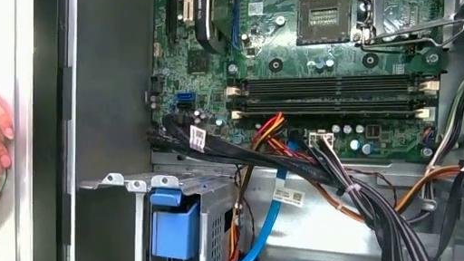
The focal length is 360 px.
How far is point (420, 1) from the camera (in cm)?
27.4
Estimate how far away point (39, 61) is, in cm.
21.4
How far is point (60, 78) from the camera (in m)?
0.21
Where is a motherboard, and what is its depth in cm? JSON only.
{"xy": [295, 31], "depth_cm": 30.9}
